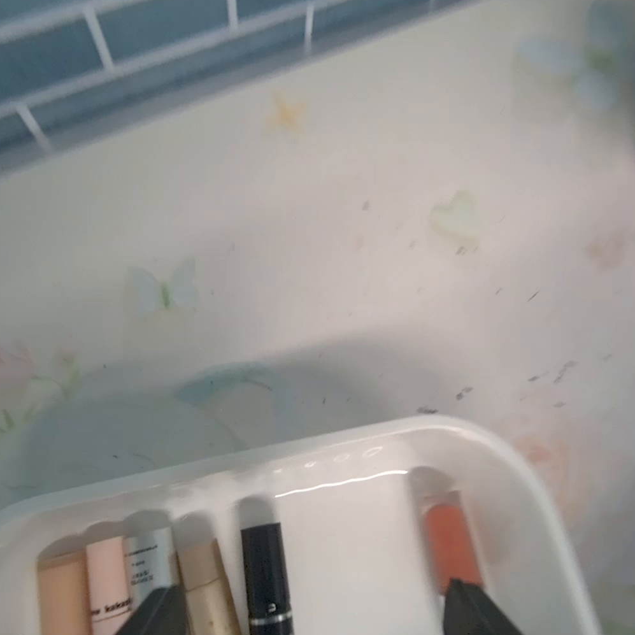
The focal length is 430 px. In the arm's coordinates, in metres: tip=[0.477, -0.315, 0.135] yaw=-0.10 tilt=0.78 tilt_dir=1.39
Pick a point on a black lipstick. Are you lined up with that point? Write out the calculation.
Black lipstick: at (268, 595)
Where the gripper would land if it went straight down: (293, 538)
Gap right in the image ≈ -0.012 m
Gap up in the image ≈ -0.020 m
Image right, in the arm's axes = (cos(yaw), sin(yaw)) = (cos(-0.10), sin(-0.10)) = (0.995, -0.100)
Image up, in the arm's axes = (-sin(yaw), cos(yaw)) = (0.100, 0.995)
Move = gap right × image right + gap up × image up = -0.012 × (0.995, -0.100) + (-0.020) × (0.100, 0.995) = (-0.014, -0.019) m
Goal = tip + move = (0.477, -0.315) + (-0.014, -0.019) = (0.463, -0.334) m
Length of the move = √((-0.014)² + (-0.019)²) = 0.024 m
Lined up (within 0.02 m)? 0.024 ≥ 0.02, so no
